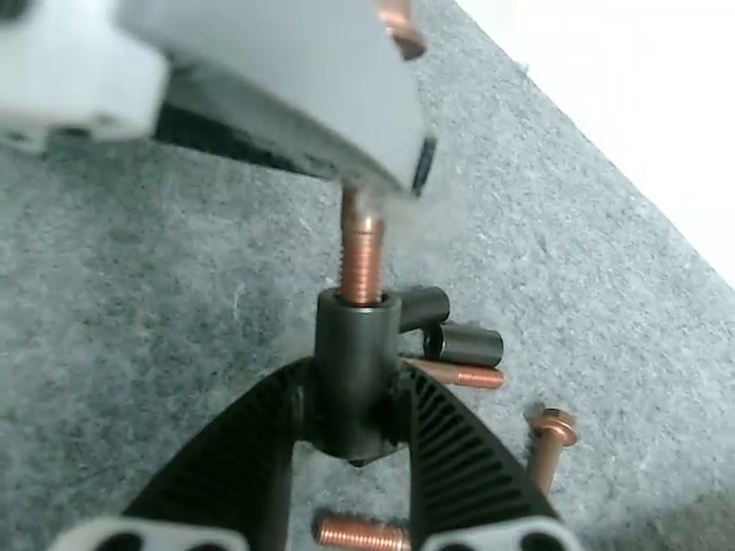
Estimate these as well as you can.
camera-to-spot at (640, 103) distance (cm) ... 40.8
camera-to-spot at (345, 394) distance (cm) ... 11.3
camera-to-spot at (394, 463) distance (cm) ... 19.6
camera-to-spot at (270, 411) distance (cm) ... 10.4
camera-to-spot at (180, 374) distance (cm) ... 17.8
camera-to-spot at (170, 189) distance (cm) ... 21.7
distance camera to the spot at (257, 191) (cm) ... 23.8
